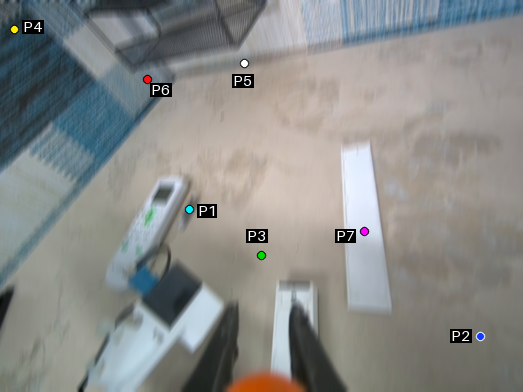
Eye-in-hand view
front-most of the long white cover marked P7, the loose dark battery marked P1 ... the long white cover
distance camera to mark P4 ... 42.2 cm
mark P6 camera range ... 63.1 cm
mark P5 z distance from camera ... 47.5 cm
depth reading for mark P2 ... 13.3 cm
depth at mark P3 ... 22.1 cm
